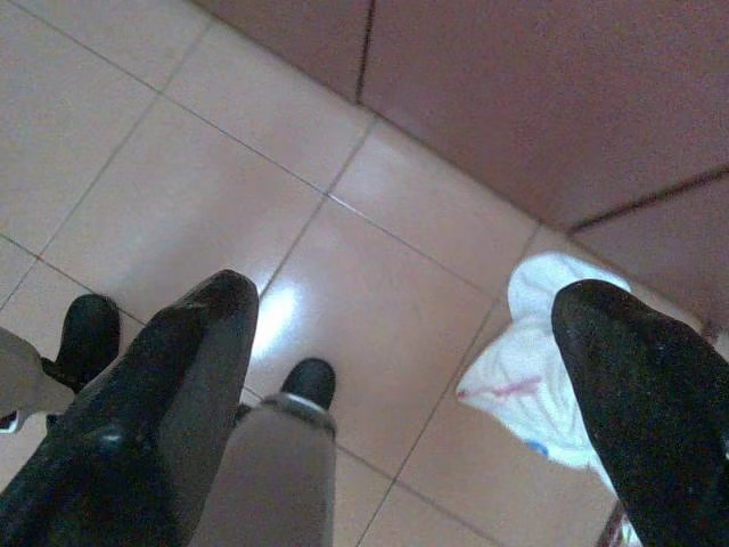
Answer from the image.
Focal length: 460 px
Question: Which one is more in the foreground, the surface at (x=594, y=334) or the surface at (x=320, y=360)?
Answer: The surface at (x=594, y=334)

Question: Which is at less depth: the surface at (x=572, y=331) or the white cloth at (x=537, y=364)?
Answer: The surface at (x=572, y=331)

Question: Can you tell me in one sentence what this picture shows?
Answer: A blurry downward view shows two dark gripper fingers above a beige tiled floor, with a crumpled white cloth-like item near a reddish-brown panelled surface.

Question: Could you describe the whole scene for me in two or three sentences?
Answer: The camera looks down on a shiny, light-coloured tiled floor with a bright reflection on it, and a reddish-brown panelled surface fills the upper right. Two dark gripper fingers reach in from the lower left and the right, and a crumpled white item with pink and blue marks lies partly behind the right one. At the lower left are greyish shapes with dark rounded ends that look like legs and feet.

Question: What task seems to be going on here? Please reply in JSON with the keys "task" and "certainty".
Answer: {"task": "possibly picking up the crumpled white item from the floor", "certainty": "low"}

